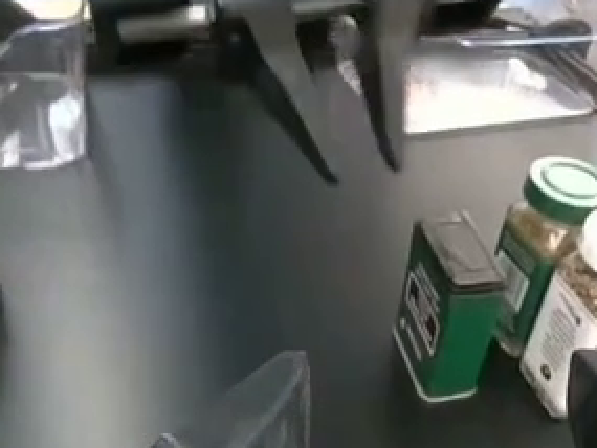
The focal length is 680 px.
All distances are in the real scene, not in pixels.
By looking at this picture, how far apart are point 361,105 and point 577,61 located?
0.640 ft

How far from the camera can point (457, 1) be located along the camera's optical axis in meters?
0.322

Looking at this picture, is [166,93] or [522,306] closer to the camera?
[522,306]

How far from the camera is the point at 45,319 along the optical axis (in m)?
0.390

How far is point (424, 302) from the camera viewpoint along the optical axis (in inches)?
13.21

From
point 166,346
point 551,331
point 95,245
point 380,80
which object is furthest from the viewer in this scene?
point 95,245

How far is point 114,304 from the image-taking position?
401mm

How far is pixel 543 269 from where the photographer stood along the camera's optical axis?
33.3 cm

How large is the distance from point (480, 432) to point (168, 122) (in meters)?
0.357

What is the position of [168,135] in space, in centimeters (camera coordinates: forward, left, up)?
(55.4, 9.8, 6.8)

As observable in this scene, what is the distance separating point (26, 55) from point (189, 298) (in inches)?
7.56

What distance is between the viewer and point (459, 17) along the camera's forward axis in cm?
33.9

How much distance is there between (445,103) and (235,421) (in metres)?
0.560

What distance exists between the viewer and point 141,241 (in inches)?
17.60

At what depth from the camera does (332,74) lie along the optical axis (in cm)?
66.0

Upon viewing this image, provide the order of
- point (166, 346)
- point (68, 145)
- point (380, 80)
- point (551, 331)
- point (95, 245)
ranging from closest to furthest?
point (380, 80)
point (551, 331)
point (166, 346)
point (95, 245)
point (68, 145)

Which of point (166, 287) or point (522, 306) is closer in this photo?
point (522, 306)

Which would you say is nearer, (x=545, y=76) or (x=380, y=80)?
(x=380, y=80)

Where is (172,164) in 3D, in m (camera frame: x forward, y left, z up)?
(0.521, 0.090, 0.043)

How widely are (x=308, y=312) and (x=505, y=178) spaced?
223mm

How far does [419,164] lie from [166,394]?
28.4cm

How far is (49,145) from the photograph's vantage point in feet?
1.650

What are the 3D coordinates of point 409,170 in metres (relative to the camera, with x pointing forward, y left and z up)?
(0.532, -0.088, 0.042)
